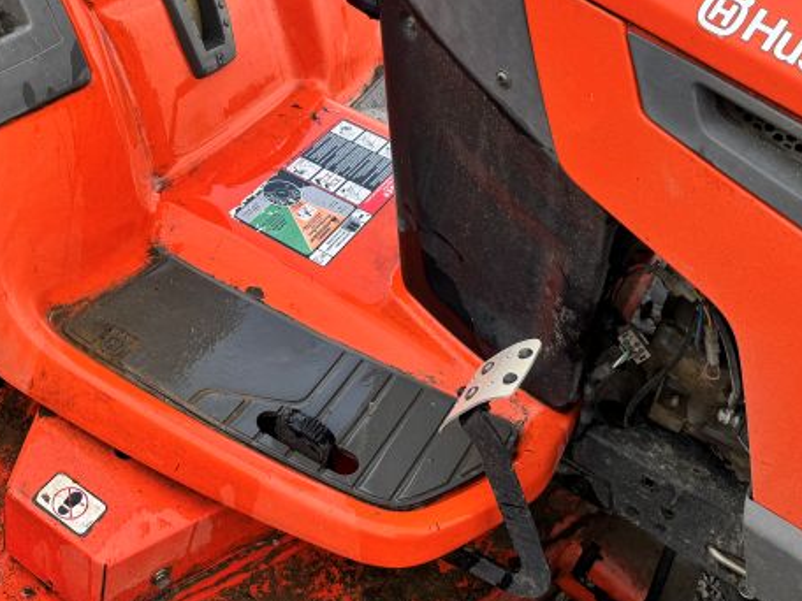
Question: Depth reading at the control lever at x=502, y=471 (m)? Use a full sentence.
Answer: The range from the camera to the control lever at x=502, y=471 is 1.45 meters.

Question: Depth reading at the black rubber foot mat at x=269, y=376 (m)? Use a full sentence.
Answer: The range from the camera to the black rubber foot mat at x=269, y=376 is 1.63 meters.

Question: Depth reading at the orange body panel at x=178, y=199 (m)? Use a full sentence.
Answer: The range from the camera to the orange body panel at x=178, y=199 is 1.82 meters.

